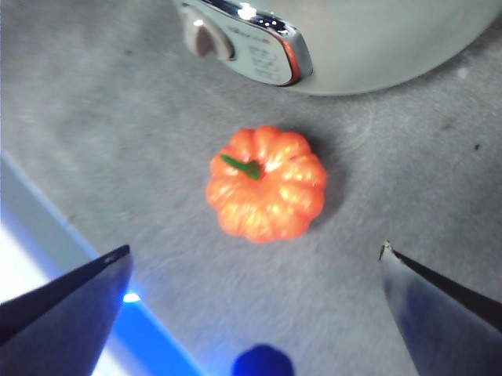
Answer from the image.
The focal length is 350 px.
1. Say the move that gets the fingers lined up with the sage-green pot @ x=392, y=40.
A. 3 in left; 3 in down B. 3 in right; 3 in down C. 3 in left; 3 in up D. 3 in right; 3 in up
D.
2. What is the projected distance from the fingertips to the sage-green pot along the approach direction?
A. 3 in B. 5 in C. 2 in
A.
